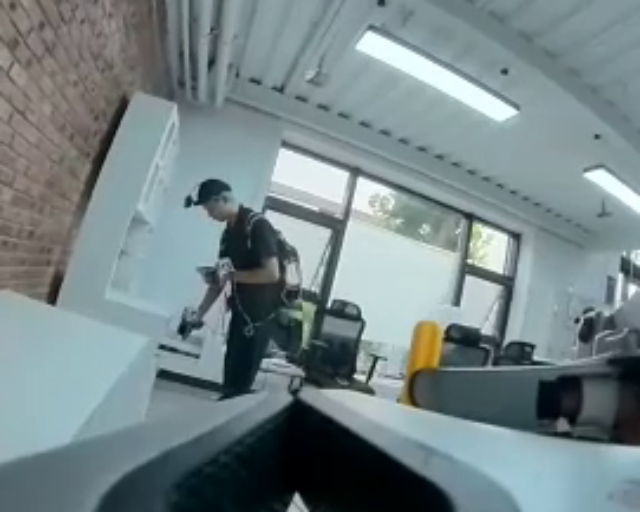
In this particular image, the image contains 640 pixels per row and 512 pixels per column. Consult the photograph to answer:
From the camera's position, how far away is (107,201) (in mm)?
1691

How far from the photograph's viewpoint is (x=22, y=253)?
1.200 meters

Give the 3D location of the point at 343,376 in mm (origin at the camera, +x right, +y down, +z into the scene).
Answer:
(229, 1128, 3293)

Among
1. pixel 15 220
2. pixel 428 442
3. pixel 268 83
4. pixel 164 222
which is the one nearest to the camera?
pixel 428 442

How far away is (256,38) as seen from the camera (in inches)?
101.07

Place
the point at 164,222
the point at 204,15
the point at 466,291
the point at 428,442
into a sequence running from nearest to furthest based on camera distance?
the point at 428,442
the point at 204,15
the point at 164,222
the point at 466,291

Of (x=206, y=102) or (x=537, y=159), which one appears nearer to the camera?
(x=206, y=102)

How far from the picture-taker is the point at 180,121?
2996 millimetres

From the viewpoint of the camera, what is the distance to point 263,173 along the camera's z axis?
10.923ft

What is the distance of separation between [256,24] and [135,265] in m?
2.044

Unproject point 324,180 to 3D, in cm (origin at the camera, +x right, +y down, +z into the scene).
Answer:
(5.9, -82.9, 385.6)

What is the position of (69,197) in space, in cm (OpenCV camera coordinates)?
(-124.7, -28.0, 151.7)

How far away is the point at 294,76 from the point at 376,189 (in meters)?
1.646

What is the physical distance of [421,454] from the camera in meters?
0.075

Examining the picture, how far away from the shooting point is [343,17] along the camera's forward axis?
2.165m

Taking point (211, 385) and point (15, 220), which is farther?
point (211, 385)

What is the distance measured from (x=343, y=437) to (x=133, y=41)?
2.170 metres

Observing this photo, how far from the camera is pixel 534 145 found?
3.109 meters

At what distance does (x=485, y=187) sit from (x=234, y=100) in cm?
304.5

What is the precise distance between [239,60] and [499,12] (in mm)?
2160

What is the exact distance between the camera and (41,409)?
50.0 centimetres

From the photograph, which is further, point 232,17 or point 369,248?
point 369,248

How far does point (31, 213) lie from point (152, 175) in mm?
754
